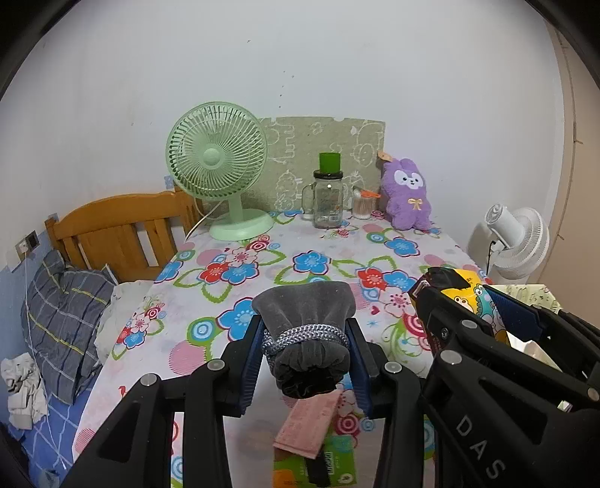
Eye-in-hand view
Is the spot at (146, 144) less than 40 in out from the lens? Yes
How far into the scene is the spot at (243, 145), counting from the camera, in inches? 15.7 in
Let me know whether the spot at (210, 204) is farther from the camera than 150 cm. No
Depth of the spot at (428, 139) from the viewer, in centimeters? 57.6 cm
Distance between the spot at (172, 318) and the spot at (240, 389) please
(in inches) 12.7 in
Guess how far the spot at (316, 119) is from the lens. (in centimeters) 55.9 cm
